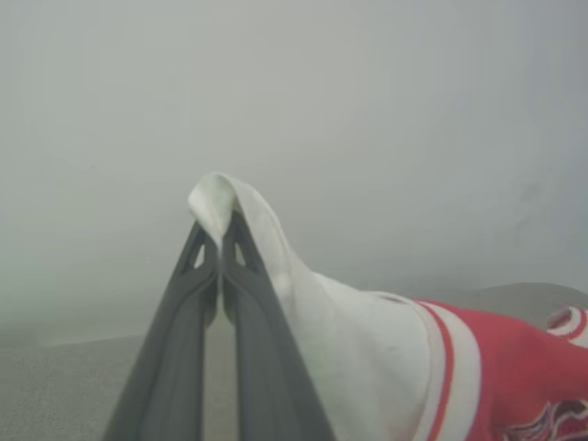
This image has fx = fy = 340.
Compute the depth of the point at [492, 229] in camera coordinates. Tell me briefly.
73.8 cm or so.
Can you tell how far the point at [524, 155] is from the camera? Answer in a sentence.
I'd say 67.2 cm.
At what distance from the camera does the point at [320, 42] appear? Tell me briefly.
46.0 cm, roughly.
Estimate the distance that separates the point at [320, 42] and the point at [31, 379]. Answer in a sentence.
The distance is about 53.6 cm.
What's the z-distance of the point at [124, 76] from the camera? Answer in a sentence.
The camera is 39.5 cm from the point at [124, 76].
Checking: how far is the point at [31, 379] from my camera right now? Answer in a sentence.
Its depth is about 32.3 cm.
Please report the distance between the lens and the point at [439, 250]. Answer in a sentence.
It's about 72.3 cm away.
